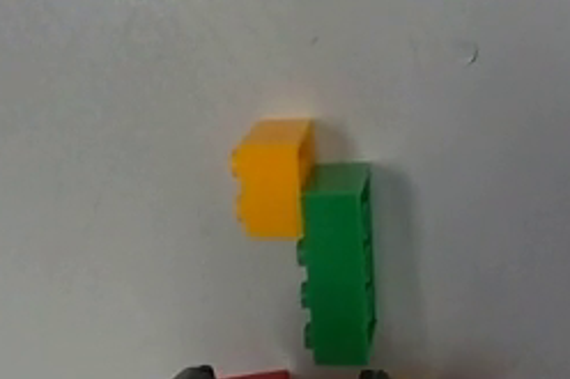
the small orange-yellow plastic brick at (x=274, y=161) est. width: 1.1cm.
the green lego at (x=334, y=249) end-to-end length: 3.4cm.
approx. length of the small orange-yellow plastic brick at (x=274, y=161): 2.0cm.
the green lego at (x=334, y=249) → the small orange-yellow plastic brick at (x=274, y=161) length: 1.7cm.
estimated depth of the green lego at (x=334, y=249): 14.9cm.
